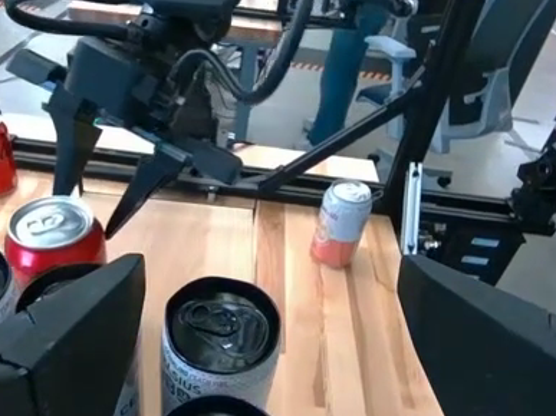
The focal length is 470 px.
Looking at this photo, what's the depth of the surface at <336, 290>?

About 666 millimetres.

checking depth order, the surface at <550, 185> or the surface at <493, 15> nearer the camera?

The surface at <550, 185>.

How far does the camera sit from the surface at <446, 286>?

About 90 millimetres.

Give the depth of the surface at <448, 158> relative to the camera.

About 2839 millimetres.

Can you see whether the surface at <387, 293> or the surface at <65, 217> is farther from the camera?

The surface at <387, 293>.

Length of the straight line joining the surface at <448, 158> and the surface at <493, 15>?

About 1179 millimetres.

